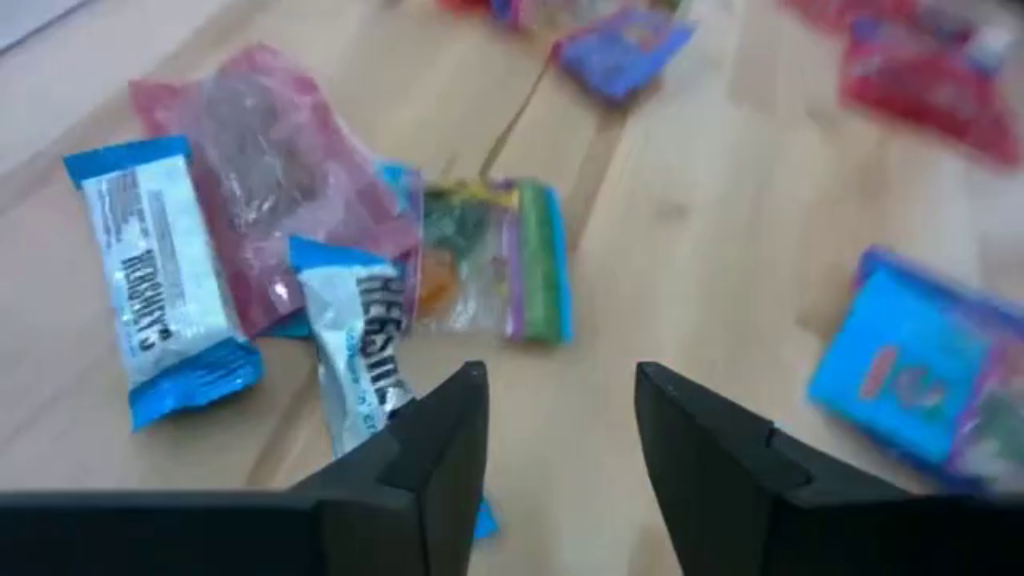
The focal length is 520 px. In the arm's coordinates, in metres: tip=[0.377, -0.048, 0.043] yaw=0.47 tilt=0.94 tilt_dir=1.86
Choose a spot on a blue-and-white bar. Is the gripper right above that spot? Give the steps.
Blue-and-white bar: pixel (365, 360)
Where the gripper would land: (512, 449)
Error right in the image ≈ -0.042 m
Error up in the image ≈ 0.014 m
Image right, in the arm's axes = (cos(yaw), sin(yaw)) = (cos(0.47), sin(0.47)) = (0.892, 0.453)
Image up, in the arm's axes = (-sin(yaw), cos(yaw)) = (-0.453, 0.892)
Move = error right × image right + error up × image up = -0.042 × (0.892, 0.453) + 0.014 × (-0.453, 0.892) = (-0.044, -0.007) m
Goal = tip + move = (0.377, -0.048) + (-0.044, -0.007) = (0.333, -0.055) m
Distance to move = √((-0.044)² + (-0.007)²) = 0.045 m
Lined up (within 0.02 m)? 0.045 ≥ 0.02, so no
